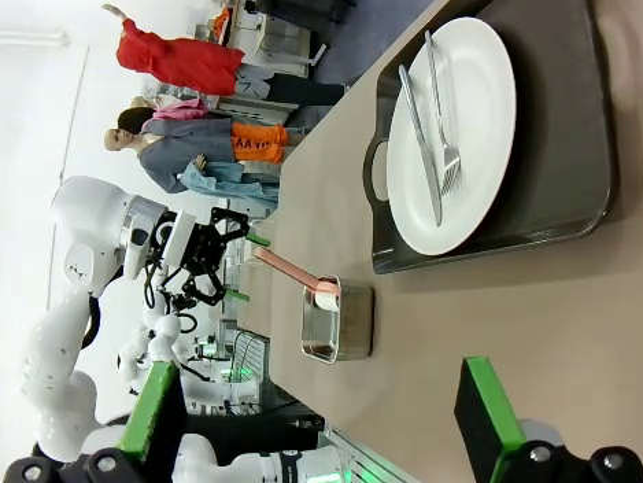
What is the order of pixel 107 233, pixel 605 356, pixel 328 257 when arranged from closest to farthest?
1. pixel 605 356
2. pixel 107 233
3. pixel 328 257

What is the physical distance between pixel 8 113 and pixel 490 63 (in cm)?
505.1

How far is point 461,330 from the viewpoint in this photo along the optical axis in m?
0.490

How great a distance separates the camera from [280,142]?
12.784 ft

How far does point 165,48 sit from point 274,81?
1020 mm

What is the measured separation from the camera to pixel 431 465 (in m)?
0.507

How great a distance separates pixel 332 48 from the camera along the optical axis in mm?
4197

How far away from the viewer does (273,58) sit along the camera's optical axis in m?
4.757

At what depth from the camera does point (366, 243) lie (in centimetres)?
75.1

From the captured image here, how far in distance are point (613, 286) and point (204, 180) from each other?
11.491 ft

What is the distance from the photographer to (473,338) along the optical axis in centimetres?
46.7

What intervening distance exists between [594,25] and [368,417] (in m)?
0.569

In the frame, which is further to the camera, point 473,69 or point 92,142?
point 92,142

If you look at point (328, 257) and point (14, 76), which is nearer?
point (328, 257)

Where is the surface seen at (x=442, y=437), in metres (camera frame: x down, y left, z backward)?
(0.210, -0.129, -0.495)

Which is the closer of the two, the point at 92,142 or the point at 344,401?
the point at 344,401

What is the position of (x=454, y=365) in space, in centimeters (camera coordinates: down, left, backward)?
(12.9, -13.8, -49.4)

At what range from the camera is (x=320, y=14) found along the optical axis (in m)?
3.829

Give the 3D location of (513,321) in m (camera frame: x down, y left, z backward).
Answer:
(0.071, -0.169, -0.412)

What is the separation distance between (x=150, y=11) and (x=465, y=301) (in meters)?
5.026

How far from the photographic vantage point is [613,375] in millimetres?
298

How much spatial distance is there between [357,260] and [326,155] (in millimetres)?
285

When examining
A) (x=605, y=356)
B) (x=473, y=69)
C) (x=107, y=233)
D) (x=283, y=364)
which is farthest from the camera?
(x=283, y=364)
